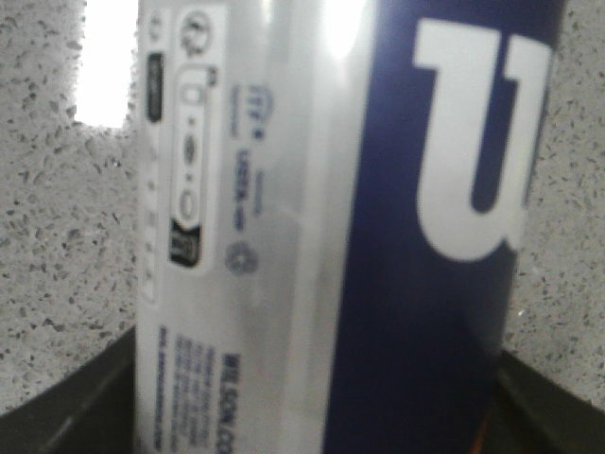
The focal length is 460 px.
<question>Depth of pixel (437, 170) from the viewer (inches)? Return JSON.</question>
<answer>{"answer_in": 2.7}</answer>
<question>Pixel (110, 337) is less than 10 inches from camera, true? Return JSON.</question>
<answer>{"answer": true}</answer>
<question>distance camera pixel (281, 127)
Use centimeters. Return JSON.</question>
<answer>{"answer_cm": 6.8}</answer>
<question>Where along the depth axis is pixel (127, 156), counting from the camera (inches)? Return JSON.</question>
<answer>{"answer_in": 5.2}</answer>
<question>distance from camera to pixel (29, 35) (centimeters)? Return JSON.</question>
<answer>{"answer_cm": 12.1}</answer>
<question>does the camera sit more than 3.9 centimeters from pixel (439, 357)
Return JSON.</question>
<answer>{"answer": true}</answer>
